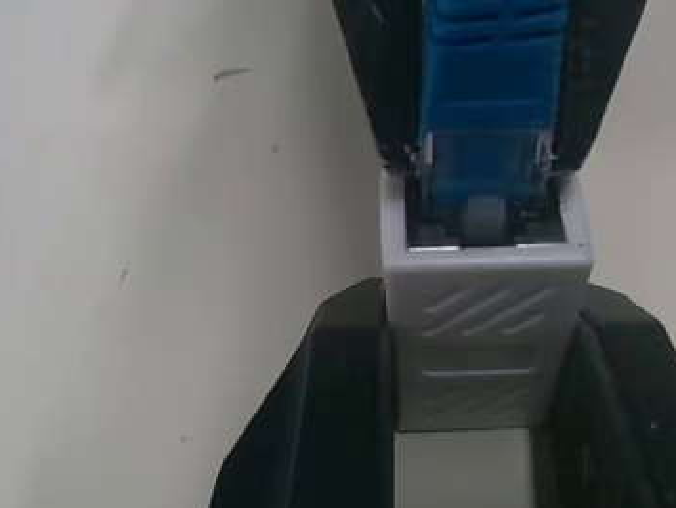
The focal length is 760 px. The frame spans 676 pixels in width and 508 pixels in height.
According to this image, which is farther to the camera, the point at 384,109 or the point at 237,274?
the point at 237,274

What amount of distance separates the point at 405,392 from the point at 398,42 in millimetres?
41

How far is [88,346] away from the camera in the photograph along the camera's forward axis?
0.363ft

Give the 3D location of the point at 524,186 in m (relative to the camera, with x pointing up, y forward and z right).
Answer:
(0.006, 0.069, 0.017)

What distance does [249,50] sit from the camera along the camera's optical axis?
148 millimetres

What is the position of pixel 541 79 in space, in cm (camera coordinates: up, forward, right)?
(1.5, 6.1, 1.7)

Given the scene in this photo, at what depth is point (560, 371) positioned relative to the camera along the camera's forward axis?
83mm

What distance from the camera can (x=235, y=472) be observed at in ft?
0.217

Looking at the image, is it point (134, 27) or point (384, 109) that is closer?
point (384, 109)

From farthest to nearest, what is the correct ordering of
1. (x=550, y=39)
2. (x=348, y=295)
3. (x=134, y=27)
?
(x=134, y=27), (x=348, y=295), (x=550, y=39)

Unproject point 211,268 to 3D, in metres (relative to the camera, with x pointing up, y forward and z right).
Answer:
(-0.002, 0.116, -0.019)

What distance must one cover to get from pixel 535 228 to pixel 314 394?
0.027 m

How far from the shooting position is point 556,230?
7.2 centimetres

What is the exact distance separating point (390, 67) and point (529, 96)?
13mm

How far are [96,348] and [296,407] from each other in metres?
0.051

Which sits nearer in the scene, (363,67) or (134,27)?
(363,67)

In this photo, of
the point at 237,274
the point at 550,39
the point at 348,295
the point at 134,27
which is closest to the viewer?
the point at 550,39

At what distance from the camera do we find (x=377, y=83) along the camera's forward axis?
68 mm

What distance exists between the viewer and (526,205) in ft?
0.235

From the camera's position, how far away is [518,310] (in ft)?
0.248

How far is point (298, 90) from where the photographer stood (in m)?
0.139

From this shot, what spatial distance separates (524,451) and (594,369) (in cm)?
2.5
